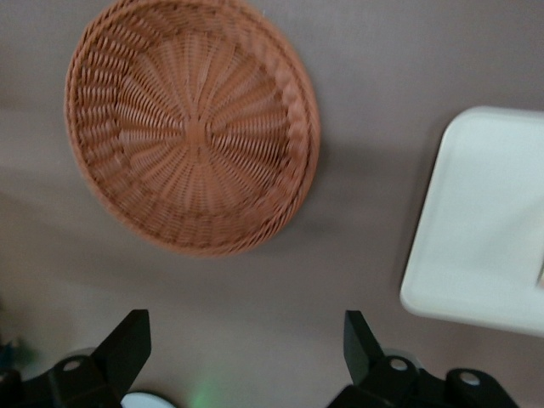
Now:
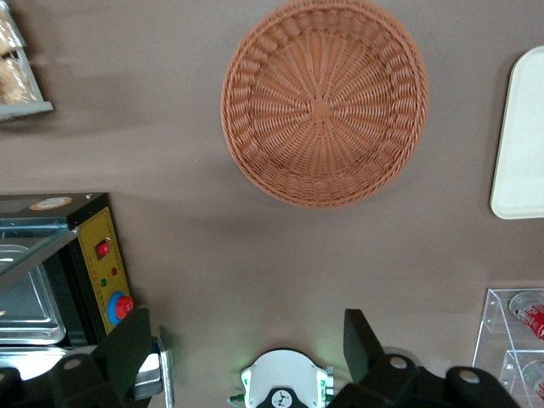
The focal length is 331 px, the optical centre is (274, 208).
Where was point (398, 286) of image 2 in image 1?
[284, 354]
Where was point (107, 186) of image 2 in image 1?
out of view
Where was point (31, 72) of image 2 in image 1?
out of view
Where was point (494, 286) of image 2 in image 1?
hidden
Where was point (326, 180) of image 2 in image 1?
[201, 219]
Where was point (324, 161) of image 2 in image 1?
[201, 195]
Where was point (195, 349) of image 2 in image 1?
hidden
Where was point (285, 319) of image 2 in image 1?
[155, 360]
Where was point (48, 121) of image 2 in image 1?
out of view
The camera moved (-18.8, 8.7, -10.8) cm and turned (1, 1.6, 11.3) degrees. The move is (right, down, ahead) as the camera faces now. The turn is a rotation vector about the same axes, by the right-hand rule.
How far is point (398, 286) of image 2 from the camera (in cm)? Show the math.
Same point in image 1: (284, 354)
Lens distortion: small
Corrected for the turn = (284, 354) rotated by (-1, -1.6, -11.3) degrees = (304, 357)
Shift in x = 304 − 398 = -94 px
Pixels from centre = 304 − 274 = 30 px
Depth = (focal length × move right − pixels from centre × move ahead) / shift = (331 × (-18.8) − 30 × (-10.8)) / (-94) = (-6222.8 − (-324)) / (-94) = -5898.8 / (-94) = 62.8 cm
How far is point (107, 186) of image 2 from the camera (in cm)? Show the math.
Same point in image 1: out of view, so can't triangulate
Depth ≈ 58.7 cm
